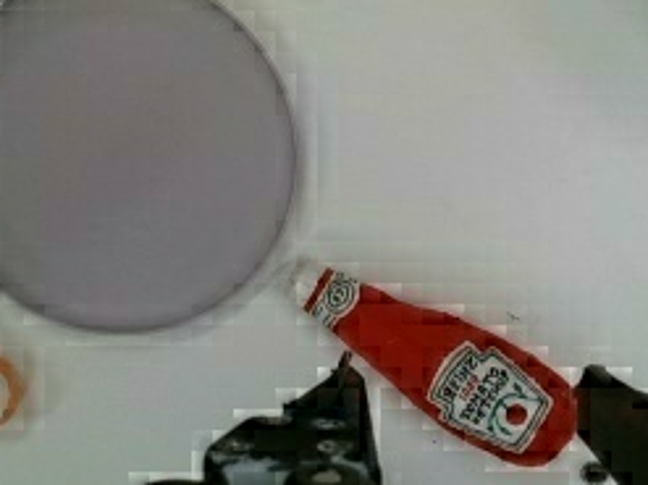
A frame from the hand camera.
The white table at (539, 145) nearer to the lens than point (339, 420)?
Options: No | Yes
No
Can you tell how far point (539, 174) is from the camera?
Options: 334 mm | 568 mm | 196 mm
568 mm
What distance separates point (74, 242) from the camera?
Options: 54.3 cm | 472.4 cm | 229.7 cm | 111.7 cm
54.3 cm
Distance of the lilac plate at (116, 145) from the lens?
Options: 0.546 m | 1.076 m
0.546 m
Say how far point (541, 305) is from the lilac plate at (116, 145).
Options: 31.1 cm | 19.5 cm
31.1 cm
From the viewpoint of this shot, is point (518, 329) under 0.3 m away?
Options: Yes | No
No
